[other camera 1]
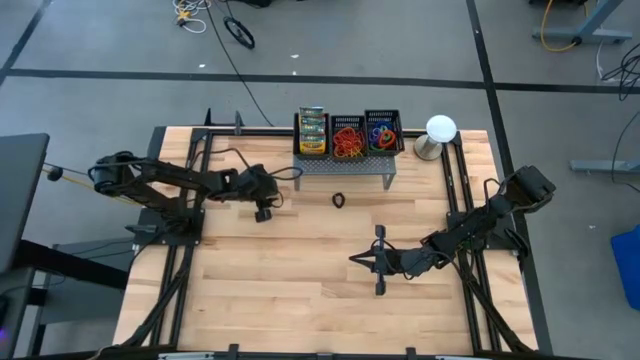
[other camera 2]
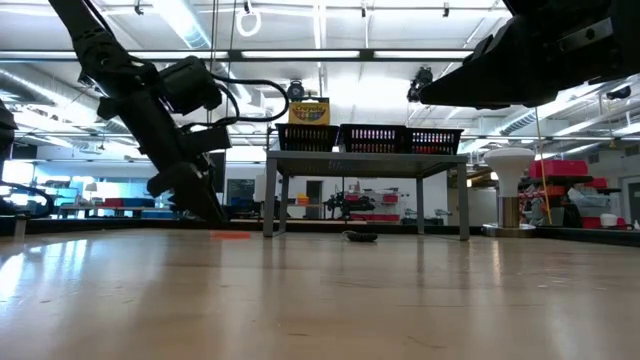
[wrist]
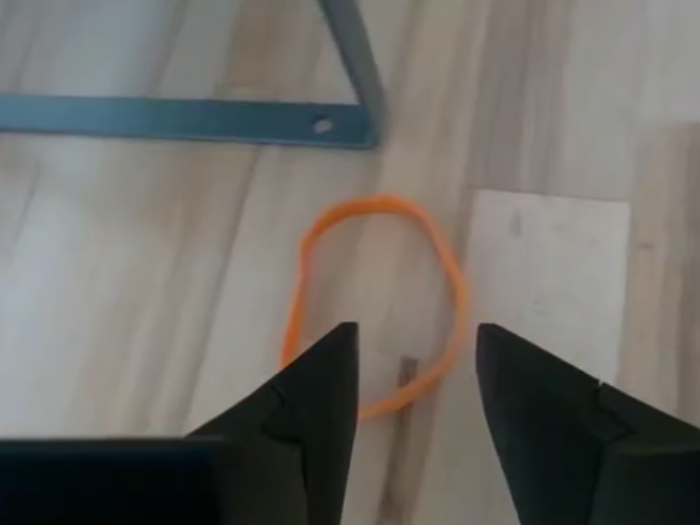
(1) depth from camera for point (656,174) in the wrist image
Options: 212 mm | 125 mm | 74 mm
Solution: 125 mm
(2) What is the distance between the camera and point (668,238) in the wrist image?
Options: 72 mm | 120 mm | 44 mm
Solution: 120 mm
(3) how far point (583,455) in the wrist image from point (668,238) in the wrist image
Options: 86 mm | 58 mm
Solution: 86 mm
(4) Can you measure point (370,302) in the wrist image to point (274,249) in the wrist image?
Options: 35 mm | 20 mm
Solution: 35 mm
